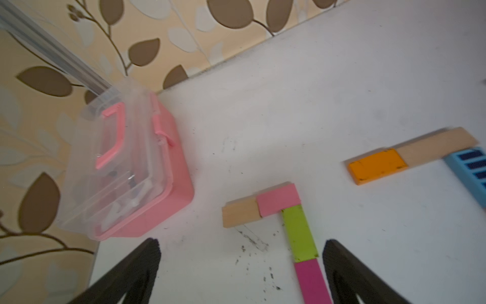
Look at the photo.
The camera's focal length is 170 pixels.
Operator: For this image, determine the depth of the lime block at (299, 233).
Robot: 21.6 centimeters
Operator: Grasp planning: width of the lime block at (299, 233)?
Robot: 3.0 centimeters
